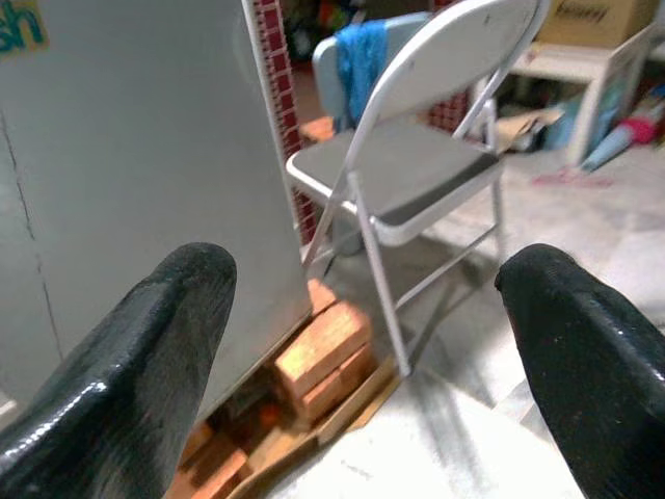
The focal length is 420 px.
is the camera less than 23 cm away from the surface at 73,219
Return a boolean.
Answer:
False
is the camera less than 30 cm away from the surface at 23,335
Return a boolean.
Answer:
False
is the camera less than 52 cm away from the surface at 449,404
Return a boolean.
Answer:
False
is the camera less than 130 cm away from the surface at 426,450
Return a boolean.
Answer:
True
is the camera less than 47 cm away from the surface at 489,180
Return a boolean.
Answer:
False
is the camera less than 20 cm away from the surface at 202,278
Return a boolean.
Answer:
True
